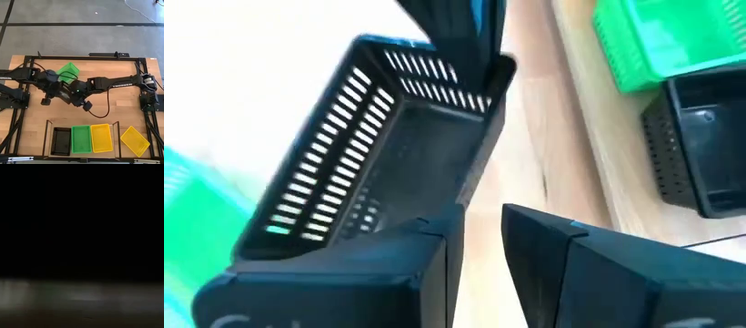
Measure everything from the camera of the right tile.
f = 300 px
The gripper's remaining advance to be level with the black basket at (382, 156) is 11.8 cm.
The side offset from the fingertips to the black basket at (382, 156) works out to 6.8 cm left.
